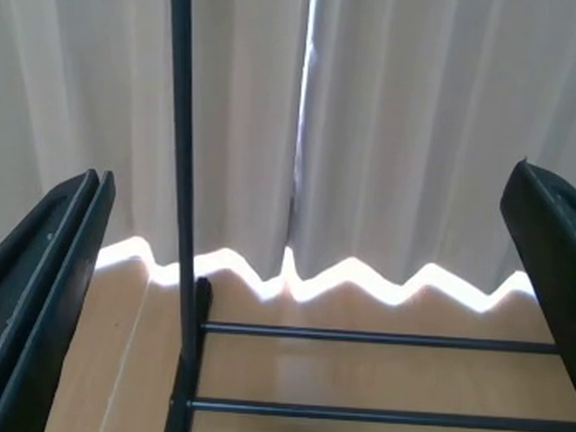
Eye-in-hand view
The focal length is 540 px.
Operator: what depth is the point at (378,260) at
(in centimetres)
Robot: 107.8 cm
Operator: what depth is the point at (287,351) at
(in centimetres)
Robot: 96.0 cm
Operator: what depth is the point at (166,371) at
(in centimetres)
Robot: 89.9 cm
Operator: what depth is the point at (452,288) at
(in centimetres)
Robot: 109.4 cm
